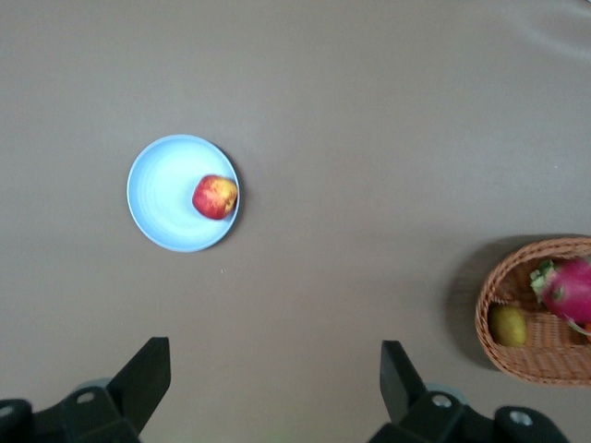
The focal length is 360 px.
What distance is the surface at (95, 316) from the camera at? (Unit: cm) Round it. 68 cm.
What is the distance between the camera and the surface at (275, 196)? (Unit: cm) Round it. 63 cm.
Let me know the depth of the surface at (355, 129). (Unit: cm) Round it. 61 cm.
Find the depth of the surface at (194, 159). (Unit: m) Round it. 0.62 m.
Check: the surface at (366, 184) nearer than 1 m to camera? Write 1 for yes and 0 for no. 1
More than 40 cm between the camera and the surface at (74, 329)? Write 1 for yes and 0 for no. 1
